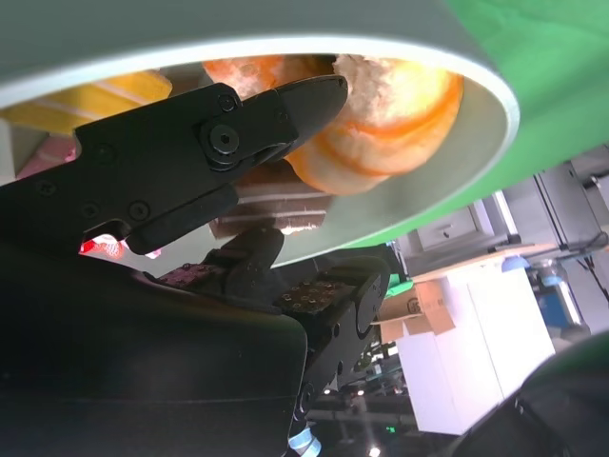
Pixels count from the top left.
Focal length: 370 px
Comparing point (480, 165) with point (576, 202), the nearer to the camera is point (480, 165).
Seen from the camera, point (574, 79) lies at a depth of 1.0 ft.
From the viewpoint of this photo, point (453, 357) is 8.4 ft away.
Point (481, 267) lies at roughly 7.2 ft from the camera.
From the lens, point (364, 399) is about 19.0 ft away.
